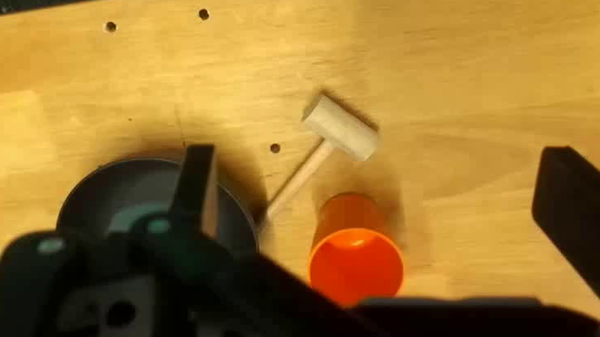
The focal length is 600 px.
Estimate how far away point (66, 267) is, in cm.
10.1
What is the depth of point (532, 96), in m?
0.502
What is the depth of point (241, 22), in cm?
50.1
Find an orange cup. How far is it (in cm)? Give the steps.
Pixel: (354, 256)
Edges: (311, 249), (399, 249)
Apparent span = 399 - 311 = 88 px
Real span ~ 7.8 cm
Depth = focal length * real span / apparent span = 600 * 7.8 / 88 = 53.2 cm
